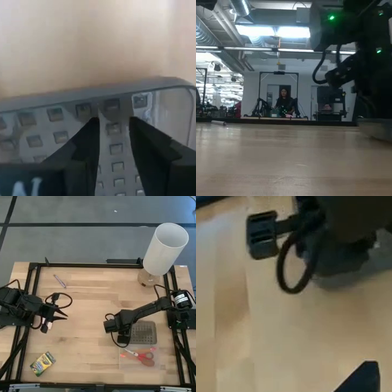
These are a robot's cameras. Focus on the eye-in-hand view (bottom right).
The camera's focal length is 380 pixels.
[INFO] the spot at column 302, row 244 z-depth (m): 0.410
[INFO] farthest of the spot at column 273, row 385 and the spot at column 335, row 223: spot at column 273, row 385
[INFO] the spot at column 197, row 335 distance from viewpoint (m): 0.506
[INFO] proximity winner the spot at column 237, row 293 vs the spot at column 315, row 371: spot at column 315, row 371
